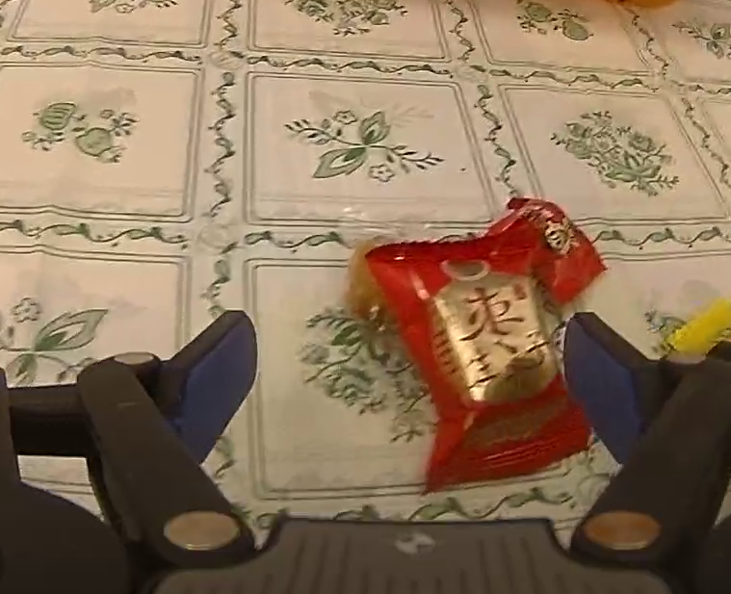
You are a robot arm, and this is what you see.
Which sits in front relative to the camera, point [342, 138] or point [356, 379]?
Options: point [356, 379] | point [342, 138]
point [356, 379]

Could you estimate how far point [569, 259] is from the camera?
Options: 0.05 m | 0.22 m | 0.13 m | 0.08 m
0.22 m

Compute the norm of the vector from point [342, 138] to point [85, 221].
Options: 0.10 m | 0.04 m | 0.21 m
0.10 m

